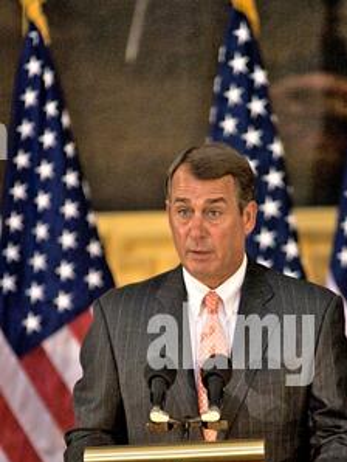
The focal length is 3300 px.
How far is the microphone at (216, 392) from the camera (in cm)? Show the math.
Opposite edges: (215, 354), (215, 424)
Physical size across the view: about 17.2 cm
Apparent size = 424 - 354 = 70 px
Depth = focal length * physical size / apparent size = 3300 * 17.2 / 70 = 810.9 cm
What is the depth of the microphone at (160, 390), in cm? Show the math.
Opposite edges: (161, 367), (158, 425)
Physical size across the view: about 14.2 cm
Apparent size = sqrt((161 - 158)^2 + (425 - 367)^2) = 58 px
Depth = focal length * physical size / apparent size = 3300 * 14.2 / 58 = 807.9 cm
